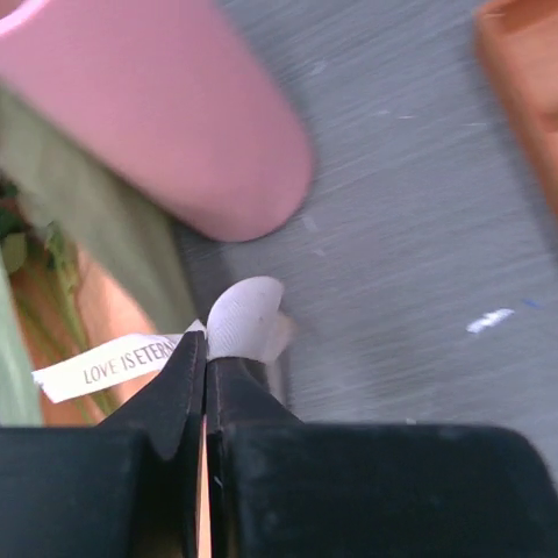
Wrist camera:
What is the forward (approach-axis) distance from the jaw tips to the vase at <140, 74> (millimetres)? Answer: 132 millimetres
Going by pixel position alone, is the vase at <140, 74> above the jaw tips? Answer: yes
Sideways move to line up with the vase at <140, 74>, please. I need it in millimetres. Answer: left: 30 millimetres
